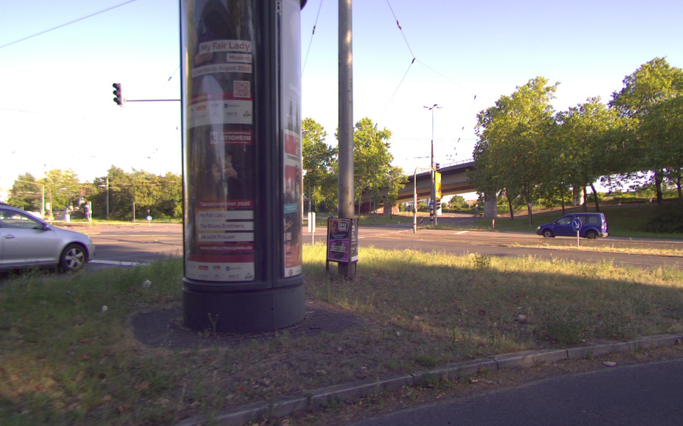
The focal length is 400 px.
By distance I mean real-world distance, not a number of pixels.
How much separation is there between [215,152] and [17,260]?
621 centimetres

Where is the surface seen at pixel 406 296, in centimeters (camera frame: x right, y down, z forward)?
(105, 131, 643)

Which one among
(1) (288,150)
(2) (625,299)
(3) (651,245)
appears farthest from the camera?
(3) (651,245)

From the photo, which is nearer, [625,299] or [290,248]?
[290,248]

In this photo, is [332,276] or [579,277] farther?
[579,277]

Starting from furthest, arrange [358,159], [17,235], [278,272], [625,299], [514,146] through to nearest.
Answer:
1. [358,159]
2. [514,146]
3. [17,235]
4. [625,299]
5. [278,272]

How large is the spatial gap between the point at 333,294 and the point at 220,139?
318 cm

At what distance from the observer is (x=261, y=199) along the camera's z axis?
4477 millimetres

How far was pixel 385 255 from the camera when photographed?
11132 mm

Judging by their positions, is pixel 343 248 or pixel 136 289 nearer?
pixel 136 289

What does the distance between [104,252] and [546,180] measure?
1697 inches

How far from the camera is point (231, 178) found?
4.42 m

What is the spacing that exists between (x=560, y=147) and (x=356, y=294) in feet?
138

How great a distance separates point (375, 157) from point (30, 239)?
2261 inches

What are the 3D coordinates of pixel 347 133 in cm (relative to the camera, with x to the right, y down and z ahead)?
(11, -155, 819)

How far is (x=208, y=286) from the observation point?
434cm

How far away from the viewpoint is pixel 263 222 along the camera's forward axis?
4.51 metres

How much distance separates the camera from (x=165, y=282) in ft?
21.9

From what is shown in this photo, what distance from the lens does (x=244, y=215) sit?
446cm

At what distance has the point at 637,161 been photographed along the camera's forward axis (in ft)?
125

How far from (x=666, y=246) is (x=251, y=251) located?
74.0 feet

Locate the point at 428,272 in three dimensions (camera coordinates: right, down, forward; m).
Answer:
(1.93, 1.27, 8.80)

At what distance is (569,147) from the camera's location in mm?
40692
